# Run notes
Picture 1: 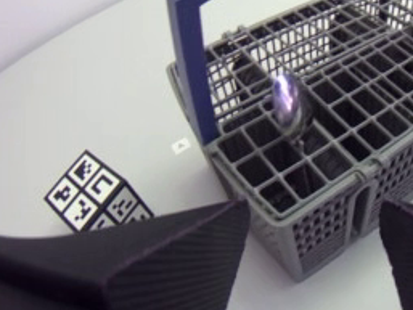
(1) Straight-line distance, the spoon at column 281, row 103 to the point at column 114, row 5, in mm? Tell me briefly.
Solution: ~526 mm
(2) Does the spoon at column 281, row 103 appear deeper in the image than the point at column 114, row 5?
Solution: no
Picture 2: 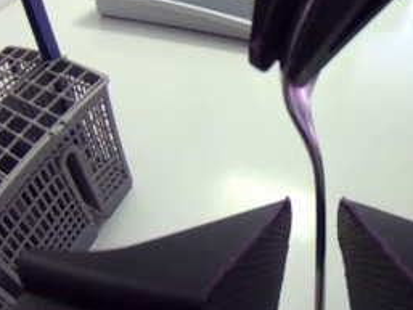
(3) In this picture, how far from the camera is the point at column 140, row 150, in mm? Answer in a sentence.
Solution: That's 377 mm.
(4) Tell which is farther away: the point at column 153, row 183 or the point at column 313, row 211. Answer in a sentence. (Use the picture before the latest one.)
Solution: The more distant is the point at column 153, row 183.
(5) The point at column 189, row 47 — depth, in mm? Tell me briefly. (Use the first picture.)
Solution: Around 157 mm.
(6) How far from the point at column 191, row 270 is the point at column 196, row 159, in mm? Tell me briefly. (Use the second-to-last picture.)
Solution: approx 279 mm
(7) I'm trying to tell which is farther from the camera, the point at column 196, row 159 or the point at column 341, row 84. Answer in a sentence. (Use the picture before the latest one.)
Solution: It would be the point at column 196, row 159.
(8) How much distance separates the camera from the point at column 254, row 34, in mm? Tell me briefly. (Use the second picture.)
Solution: Somewhere near 73 mm.
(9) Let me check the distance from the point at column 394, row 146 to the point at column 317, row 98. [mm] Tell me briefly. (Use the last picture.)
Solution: Roughly 112 mm in a straight line.
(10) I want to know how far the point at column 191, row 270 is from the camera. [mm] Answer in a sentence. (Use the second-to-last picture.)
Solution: That's 74 mm.
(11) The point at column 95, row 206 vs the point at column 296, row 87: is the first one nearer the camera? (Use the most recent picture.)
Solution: no
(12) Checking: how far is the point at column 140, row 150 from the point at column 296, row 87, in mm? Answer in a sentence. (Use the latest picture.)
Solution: They're about 315 mm apart.
